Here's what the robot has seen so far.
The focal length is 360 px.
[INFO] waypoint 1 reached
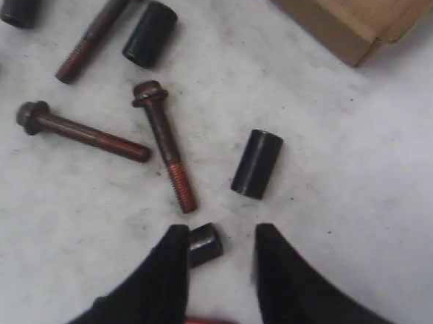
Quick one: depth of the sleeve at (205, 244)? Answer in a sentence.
The sleeve at (205, 244) is at a depth of 182 millimeters.
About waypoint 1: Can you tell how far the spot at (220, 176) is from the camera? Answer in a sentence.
The distance between the lens and the spot at (220, 176) is 197 millimeters.
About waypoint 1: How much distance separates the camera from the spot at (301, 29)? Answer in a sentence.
The camera is separated from the spot at (301, 29) by 200 millimeters.
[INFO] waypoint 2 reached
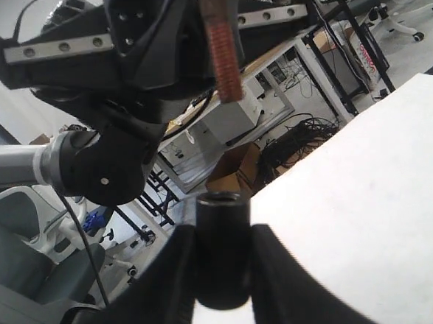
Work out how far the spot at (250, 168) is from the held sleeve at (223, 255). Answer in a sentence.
The straight-line distance between the spot at (250, 168) and the held sleeve at (223, 255) is 2033 millimeters.
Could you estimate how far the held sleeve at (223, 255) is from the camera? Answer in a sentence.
In this image, the depth of the held sleeve at (223, 255) is roughly 106 millimeters.
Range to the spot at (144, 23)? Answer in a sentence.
The distance from the camera to the spot at (144, 23) is 165 millimeters.
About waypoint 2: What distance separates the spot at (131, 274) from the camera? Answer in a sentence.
From where the picture was taken, the spot at (131, 274) is about 2459 millimeters away.
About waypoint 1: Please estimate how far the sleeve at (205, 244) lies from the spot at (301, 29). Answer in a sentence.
The estimated distance from the spot at (301, 29) to the sleeve at (205, 244) is 128 millimeters.
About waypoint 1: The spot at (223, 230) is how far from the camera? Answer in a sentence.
Judging by eye, the spot at (223, 230) is 195 millimeters from the camera.
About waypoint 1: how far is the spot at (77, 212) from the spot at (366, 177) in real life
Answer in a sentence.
Between the spot at (366, 177) and the spot at (77, 212), the distance is 157 millimeters.
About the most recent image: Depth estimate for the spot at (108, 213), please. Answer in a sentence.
The estimated depth of the spot at (108, 213) from the camera is 2615 millimeters.
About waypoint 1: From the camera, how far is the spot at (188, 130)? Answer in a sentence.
The spot at (188, 130) has a depth from the camera of 201 millimeters.
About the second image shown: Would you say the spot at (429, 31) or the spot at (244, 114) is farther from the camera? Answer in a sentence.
Between the spot at (429, 31) and the spot at (244, 114), the more distant from the lens is the spot at (244, 114).
